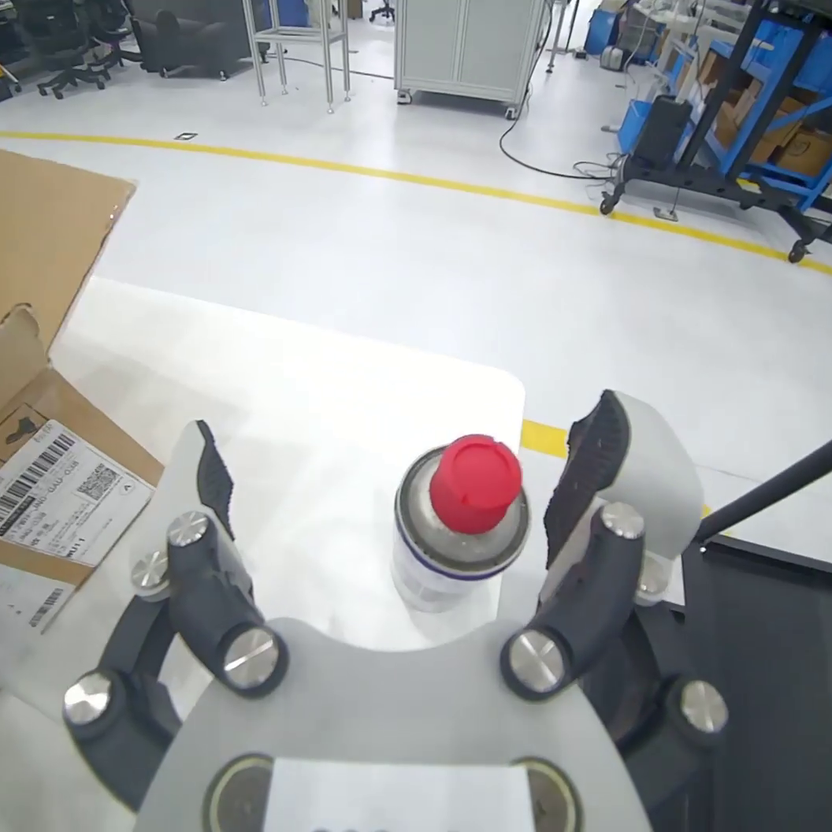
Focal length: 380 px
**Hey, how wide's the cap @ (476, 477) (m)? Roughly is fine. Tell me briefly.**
It measures about 0.03 meters.

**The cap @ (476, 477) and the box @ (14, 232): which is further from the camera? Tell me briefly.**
Looks like the box.

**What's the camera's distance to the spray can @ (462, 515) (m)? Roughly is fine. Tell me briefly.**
That's 0.14 meters.

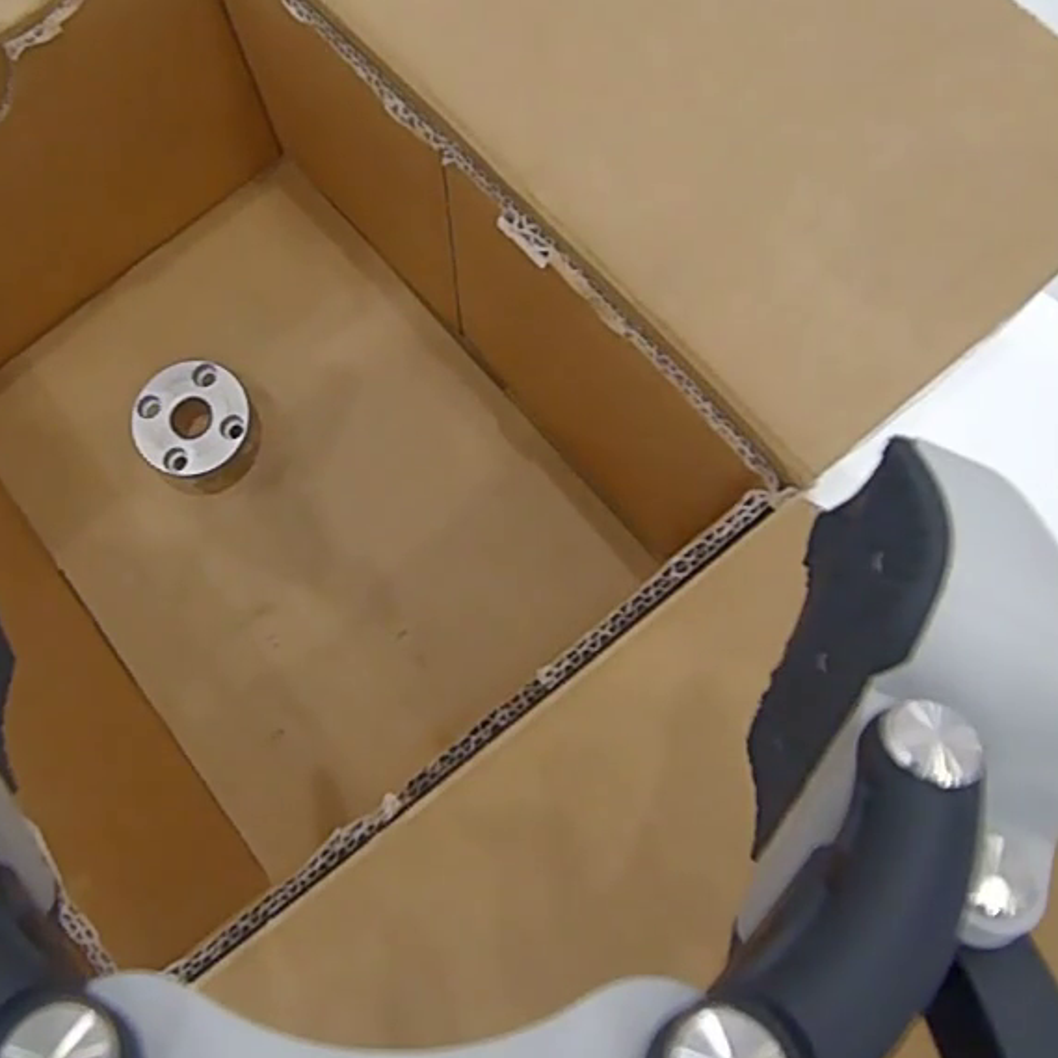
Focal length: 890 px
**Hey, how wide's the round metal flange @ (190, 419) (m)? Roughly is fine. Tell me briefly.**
It measures about 0.06 meters.

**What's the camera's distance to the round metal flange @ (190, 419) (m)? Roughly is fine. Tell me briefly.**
That's 0.42 meters.

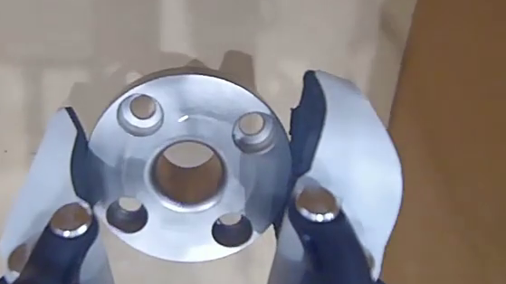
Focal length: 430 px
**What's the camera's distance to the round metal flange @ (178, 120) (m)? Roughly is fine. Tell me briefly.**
That's 0.11 meters.

